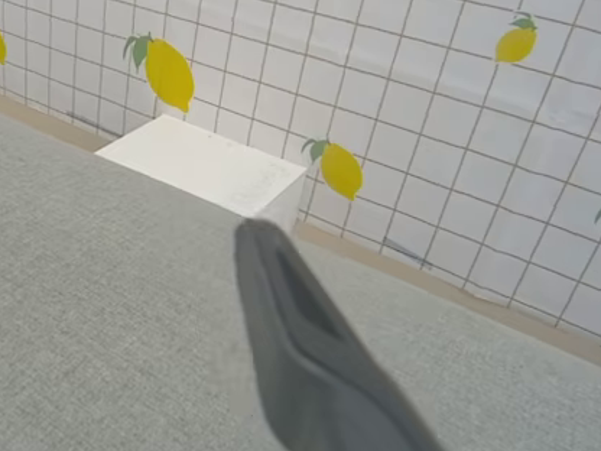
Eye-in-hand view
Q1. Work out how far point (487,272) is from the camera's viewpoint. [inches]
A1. 35.6

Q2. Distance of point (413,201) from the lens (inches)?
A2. 35.5

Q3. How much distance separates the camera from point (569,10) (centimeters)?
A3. 75.4

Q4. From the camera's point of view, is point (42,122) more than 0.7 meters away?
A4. yes

